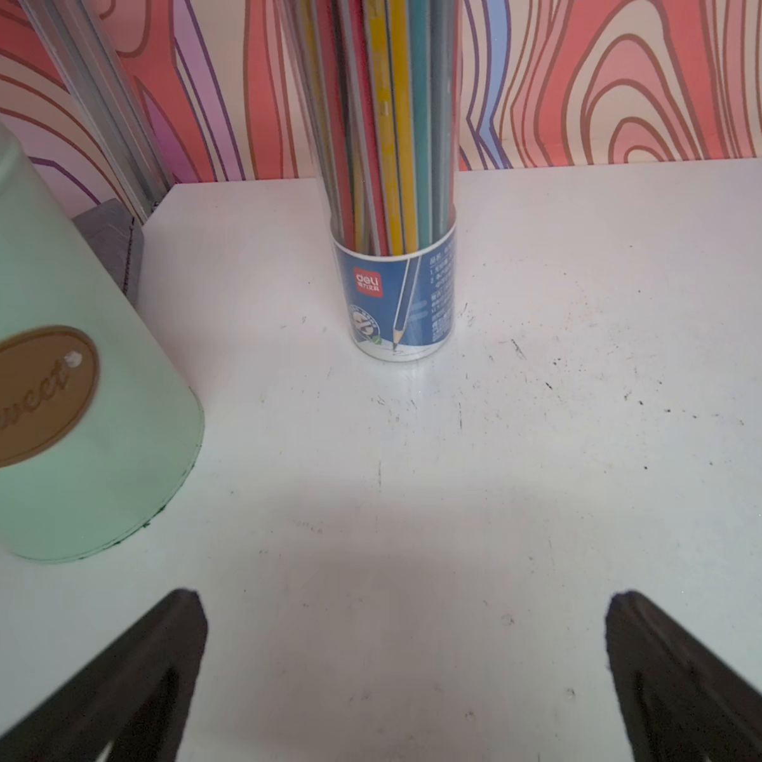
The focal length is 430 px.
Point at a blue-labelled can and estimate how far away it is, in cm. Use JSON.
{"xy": [398, 289], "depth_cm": 20.7}
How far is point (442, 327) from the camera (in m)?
0.244
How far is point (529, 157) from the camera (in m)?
0.405
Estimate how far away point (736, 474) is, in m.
0.195
